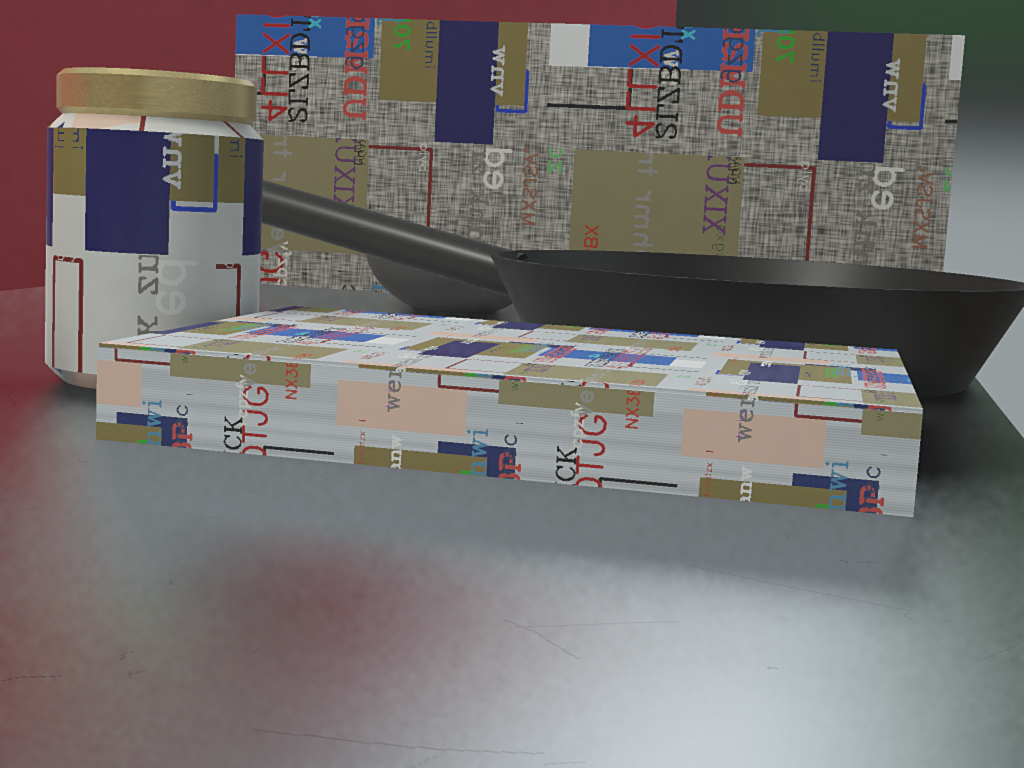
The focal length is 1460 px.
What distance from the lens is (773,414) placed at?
0.364m

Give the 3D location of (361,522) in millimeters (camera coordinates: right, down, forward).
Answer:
(-33, 31, 324)

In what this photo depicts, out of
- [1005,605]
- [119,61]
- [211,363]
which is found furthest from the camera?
[119,61]

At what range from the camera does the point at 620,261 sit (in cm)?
75.6

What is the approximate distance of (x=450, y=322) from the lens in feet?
1.689

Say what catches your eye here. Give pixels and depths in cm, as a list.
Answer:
- jar (148,208): 47.9 cm

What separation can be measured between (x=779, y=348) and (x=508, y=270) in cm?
16.6

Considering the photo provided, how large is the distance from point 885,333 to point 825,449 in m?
0.206

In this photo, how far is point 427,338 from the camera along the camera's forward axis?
18.04 inches

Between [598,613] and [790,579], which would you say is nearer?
[598,613]

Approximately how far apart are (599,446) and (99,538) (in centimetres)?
13.2

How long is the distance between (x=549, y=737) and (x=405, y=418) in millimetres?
189

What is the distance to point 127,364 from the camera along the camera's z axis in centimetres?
40.0

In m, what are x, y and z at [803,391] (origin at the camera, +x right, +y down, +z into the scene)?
(0.076, 0.002, 0.378)

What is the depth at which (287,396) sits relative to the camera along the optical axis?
0.391 meters

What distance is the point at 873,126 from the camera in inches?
42.18

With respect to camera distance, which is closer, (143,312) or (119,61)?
(143,312)

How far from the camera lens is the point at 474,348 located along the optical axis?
0.437 meters
